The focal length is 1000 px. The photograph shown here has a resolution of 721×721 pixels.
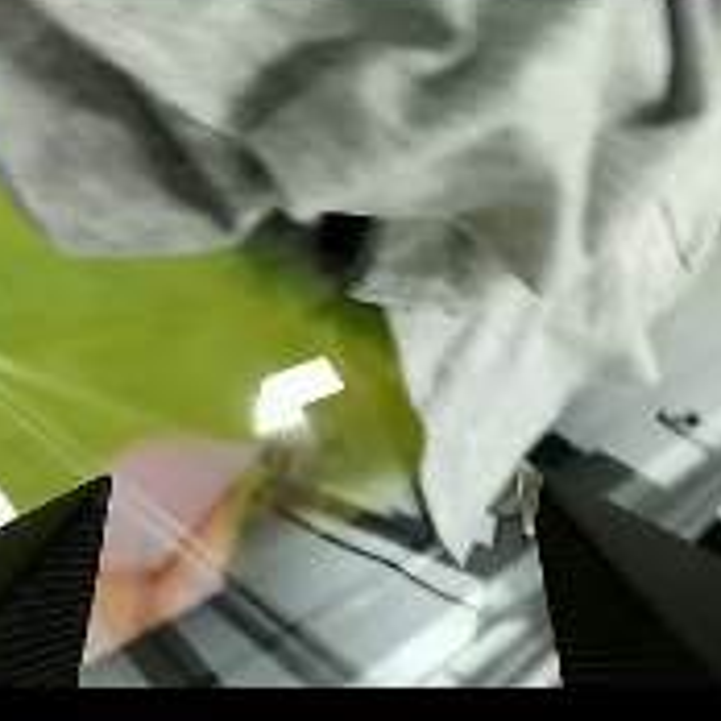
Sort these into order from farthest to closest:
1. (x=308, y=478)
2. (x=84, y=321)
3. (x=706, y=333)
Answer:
1. (x=706, y=333)
2. (x=308, y=478)
3. (x=84, y=321)

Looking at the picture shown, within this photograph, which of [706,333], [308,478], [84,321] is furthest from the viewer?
[706,333]

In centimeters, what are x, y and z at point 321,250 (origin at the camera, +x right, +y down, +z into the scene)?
(-1.2, -3.3, 30.0)

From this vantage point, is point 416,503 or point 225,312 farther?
point 416,503

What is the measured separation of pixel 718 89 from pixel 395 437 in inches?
9.21

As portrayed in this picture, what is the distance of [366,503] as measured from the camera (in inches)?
15.53

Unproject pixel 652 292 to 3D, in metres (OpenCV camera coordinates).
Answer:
(0.158, -0.037, 0.547)

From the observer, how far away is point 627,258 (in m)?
0.50

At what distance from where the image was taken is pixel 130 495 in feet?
0.92

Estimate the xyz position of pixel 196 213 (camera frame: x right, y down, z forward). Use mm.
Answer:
(-42, -37, 251)

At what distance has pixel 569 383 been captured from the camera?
512 millimetres

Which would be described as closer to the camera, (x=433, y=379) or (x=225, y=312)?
(x=225, y=312)

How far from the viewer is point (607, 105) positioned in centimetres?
40.2

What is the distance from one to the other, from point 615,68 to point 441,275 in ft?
0.38

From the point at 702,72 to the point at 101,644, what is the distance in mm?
346

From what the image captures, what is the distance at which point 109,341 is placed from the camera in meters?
0.25

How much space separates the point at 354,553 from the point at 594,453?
237mm

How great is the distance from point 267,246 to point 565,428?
0.976ft

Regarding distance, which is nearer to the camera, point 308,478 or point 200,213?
point 200,213

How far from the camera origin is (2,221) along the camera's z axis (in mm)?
211

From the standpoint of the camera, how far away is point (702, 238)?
0.57m

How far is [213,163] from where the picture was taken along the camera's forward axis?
248mm

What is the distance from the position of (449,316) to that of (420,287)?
0.03m
